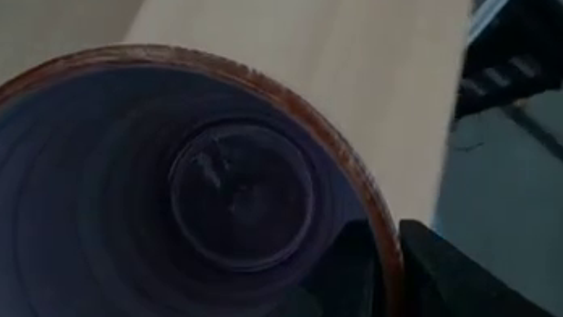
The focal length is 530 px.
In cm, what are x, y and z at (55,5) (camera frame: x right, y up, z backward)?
(-15.2, 10.4, -37.5)

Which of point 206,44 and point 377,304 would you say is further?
point 206,44

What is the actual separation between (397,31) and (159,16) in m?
0.152

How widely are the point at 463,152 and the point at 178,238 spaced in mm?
1604

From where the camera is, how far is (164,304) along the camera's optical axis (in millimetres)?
147

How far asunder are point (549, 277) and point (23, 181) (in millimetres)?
1967

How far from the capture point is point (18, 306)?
123 millimetres

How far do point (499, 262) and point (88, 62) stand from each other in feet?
5.755

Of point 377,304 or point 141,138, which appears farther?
point 141,138

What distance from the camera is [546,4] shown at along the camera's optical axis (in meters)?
0.620

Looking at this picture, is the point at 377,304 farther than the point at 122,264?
No

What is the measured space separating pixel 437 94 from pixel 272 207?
21.4cm

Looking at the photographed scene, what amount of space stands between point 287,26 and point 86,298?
192mm

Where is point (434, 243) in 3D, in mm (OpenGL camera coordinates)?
(27, -15, -90)

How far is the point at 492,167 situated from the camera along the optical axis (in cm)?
169.5

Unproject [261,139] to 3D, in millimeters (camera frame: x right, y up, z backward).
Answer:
(-5, 5, -155)

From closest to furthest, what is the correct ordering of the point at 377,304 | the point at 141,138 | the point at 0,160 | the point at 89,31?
the point at 377,304 → the point at 0,160 → the point at 141,138 → the point at 89,31

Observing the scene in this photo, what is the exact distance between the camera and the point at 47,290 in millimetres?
130

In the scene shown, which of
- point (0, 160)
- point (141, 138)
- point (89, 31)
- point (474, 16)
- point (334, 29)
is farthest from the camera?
point (474, 16)

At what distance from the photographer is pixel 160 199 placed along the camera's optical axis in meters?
0.157

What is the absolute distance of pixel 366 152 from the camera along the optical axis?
0.298 metres

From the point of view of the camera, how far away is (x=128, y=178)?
145mm

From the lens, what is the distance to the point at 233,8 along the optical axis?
27.3 cm
